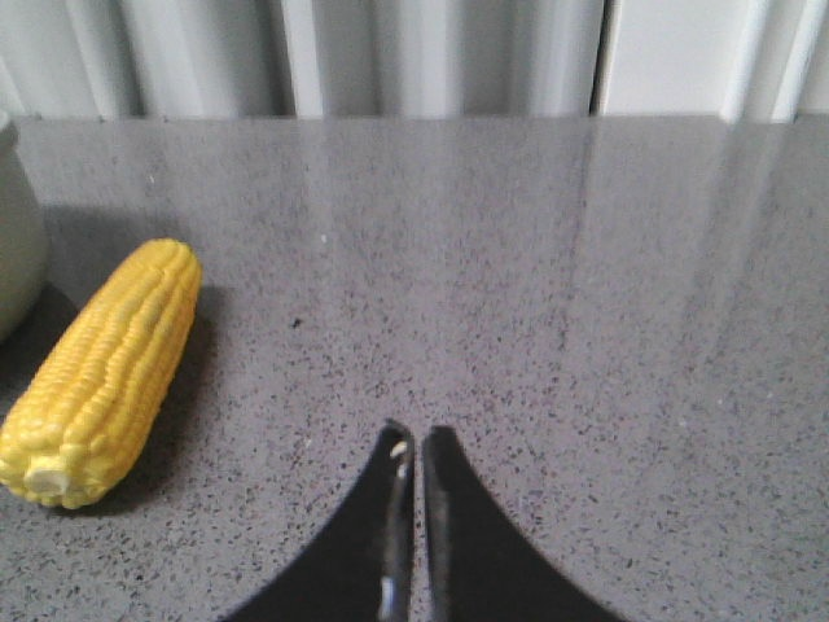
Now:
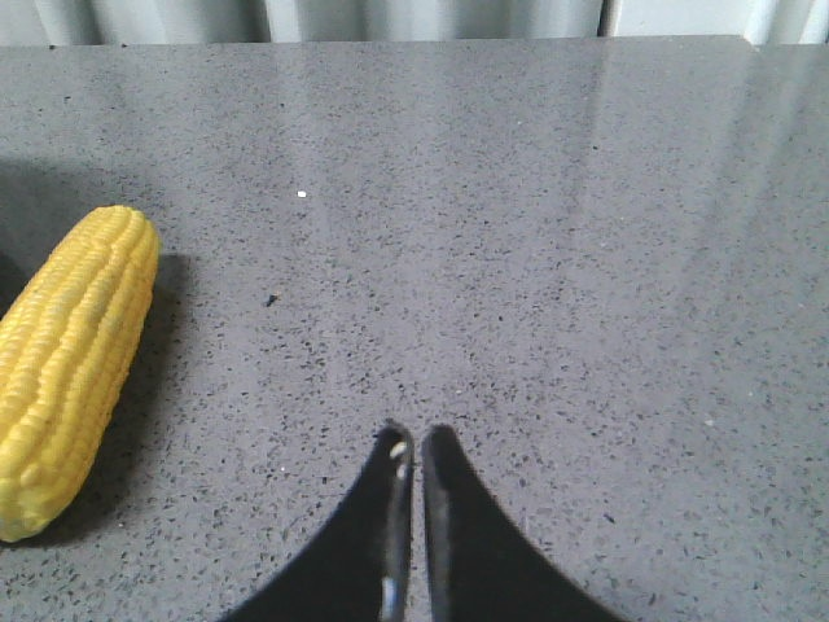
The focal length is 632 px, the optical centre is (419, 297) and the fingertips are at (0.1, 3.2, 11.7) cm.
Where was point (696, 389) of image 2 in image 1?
[671, 397]
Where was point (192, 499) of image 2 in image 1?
[228, 480]
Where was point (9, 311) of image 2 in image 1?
[78, 318]
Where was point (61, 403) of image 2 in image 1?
[123, 389]
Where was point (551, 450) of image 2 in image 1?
[542, 444]
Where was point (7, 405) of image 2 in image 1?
[80, 385]
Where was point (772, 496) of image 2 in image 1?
[737, 483]
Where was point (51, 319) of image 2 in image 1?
[115, 323]
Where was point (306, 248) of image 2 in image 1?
[327, 281]
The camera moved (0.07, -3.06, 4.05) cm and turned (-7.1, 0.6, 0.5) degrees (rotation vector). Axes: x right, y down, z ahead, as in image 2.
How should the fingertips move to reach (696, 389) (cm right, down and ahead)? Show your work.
In image 1: (671, 397)
Lens distortion: small
Corrected for the turn = (671, 397) rotated by (7.1, -0.6, -0.5) degrees = (661, 315)
Shift in y = 315 - 389 = -74 px
Pixels from centre = 315 - 297 = 18 px
Depth = (focal length * move down - pixels from centre * move ahead) / shift = (632 * (-3.06) - 18 * 4.05) / (-74) = (-1933.92 - 72.9) / (-74) = -2006.82 / (-74) = 27.1 cm
Right of the camera = (x - centre x) * depth / focal length = (696 - 419) * 27.1 / 632 = 11.9 cm
Down from the camera = (y - centre y) * depth / focal length = (389 - 297) * 27.1 / 632 = 3.9 cm
Offset = (right, down, depth) - fingertips = (11.9, 3.9, 27.1) - (0.1, 3.2, 11.7) = (11.8, 0.7, 15.4) cm
Between the fingers? no
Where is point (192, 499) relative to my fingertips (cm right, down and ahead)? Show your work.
In image 1: (228, 480)
Lens distortion: small
Corrected for the turn = (228, 480) rotated by (7.1, -0.6, -0.5) degrees = (227, 400)
Shift in y = 400 - 499 = -99 px
Pixels from centre = 400 - 297 = 103 px
Depth = (focal length * move down - pixels from centre * move ahead) / shift = (632 * (-3.06) - 103 * 4.05) / (-99) = (-1933.92 - 417.15) / (-99) = -2351.07 / (-99) = 23.7 cm
Right of the camera = (x - centre x) * depth / focal length = (192 - 419) * 23.7 / 632 = -8.5 cm
Down from the camera = (y - centre y) * depth / focal length = (499 - 297) * 23.7 / 632 = 7.6 cm
Offset = (right, down, depth) - fingertips = (-8.5, 7.6, 23.7) - (0.1, 3.2, 11.7) = (-8.6, 4.4, 12.0) cm
Between the fingers? no
